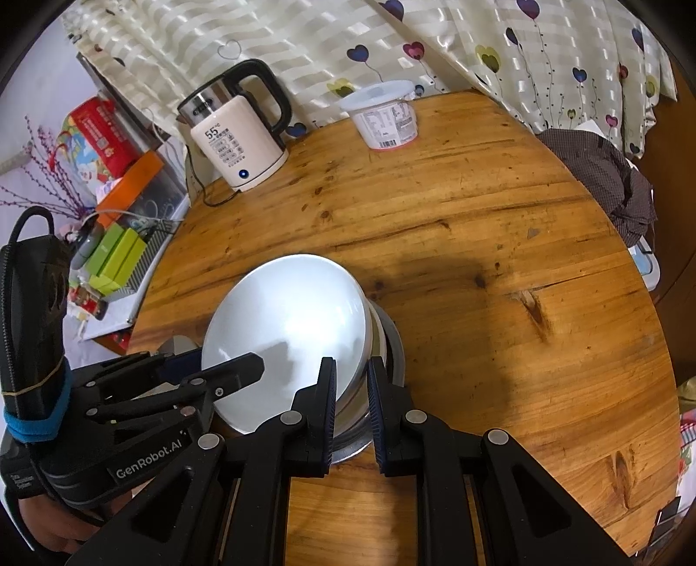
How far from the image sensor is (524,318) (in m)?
0.17

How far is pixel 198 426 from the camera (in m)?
0.09

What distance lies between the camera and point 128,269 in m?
0.52

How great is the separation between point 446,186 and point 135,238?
0.72 meters

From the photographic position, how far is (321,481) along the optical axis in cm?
16.7

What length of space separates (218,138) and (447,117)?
1.342ft

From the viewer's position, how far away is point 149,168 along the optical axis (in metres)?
0.56

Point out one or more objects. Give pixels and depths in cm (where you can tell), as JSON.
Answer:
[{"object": "dark cloth", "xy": [609, 183]}, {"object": "steel bowl", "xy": [395, 348], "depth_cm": 16.2}, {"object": "lidded white tub", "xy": [385, 118], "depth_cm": 30.8}, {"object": "electric kettle", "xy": [239, 139], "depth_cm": 40.1}, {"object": "white bowl", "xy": [287, 314], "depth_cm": 18.8}, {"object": "shelf", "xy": [135, 299], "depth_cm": 49.9}]

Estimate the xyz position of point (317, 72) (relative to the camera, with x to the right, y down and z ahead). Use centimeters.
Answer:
(-6.7, -49.5, 43.9)

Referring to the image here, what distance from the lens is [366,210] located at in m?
0.30

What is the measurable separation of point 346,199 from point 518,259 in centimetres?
22.0

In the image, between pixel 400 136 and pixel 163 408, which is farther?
pixel 400 136

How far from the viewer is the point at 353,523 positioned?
0.461 feet

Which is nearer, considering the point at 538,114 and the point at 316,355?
the point at 316,355

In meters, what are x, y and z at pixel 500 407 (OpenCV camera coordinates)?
(0.103, 0.075, 0.148)

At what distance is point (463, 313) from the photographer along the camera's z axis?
195 millimetres

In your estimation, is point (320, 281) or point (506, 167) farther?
point (506, 167)

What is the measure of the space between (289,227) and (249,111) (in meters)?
0.27
